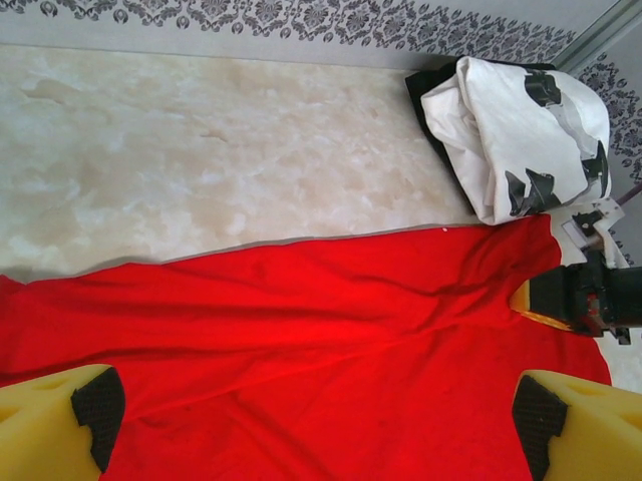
What depth would a depth sensor at the camera report for the surface at <316, 52>? Round it.
Answer: Around 20 inches.
Let me know the depth of the surface at <307, 298>. Round it.
Answer: Depth: 15 inches.
How far does the surface at <468, 344> lie from the point of view of this shot? Round it.
Answer: Somewhere near 17 inches.
How far back from the lens is the surface at <497, 425>? Round it.
Answer: That's 16 inches.
Work out which of the surface at <358, 41> and the surface at <325, 275> is closer to the camera.
Answer: The surface at <325, 275> is the nearer one.
What depth does the camera see the surface at <487, 307> at? Round it.
Answer: Roughly 17 inches.
Please give distance of the surface at <325, 275> from the surface at <358, 41>. Round it.
Answer: That's roughly 13 inches.
